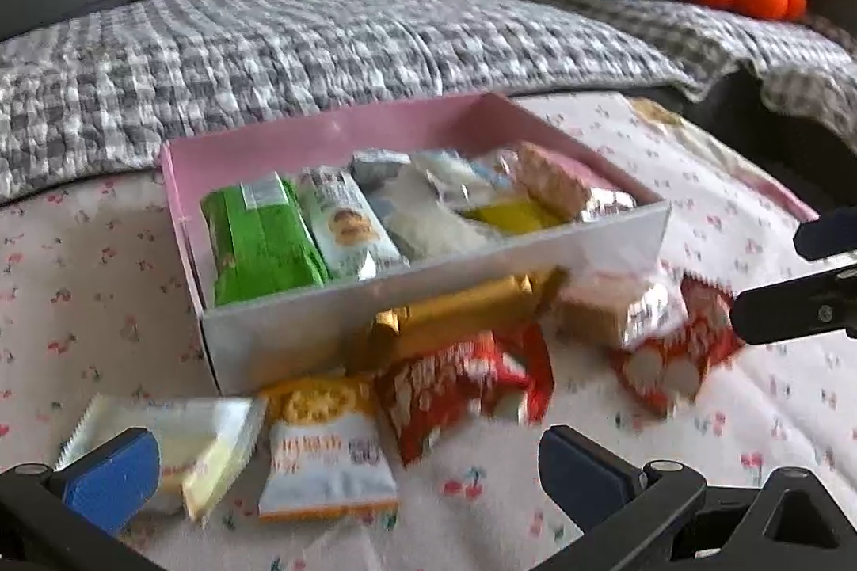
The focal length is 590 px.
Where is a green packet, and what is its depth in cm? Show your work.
Position in the image: (263, 247)
Edge pixels: (213, 247), (305, 226)
Apparent size = √((305 - 213)² + (247 - 226)²) = 94 px
True size ≈ 4.5 cm
Depth = focal length · true size / apparent size = 590 · 4.5 / 94 = 28.2 cm
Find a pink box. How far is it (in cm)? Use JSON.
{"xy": [263, 340], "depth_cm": 23.9}
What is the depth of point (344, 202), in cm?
32.0
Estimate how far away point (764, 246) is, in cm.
32.7
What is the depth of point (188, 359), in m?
0.278
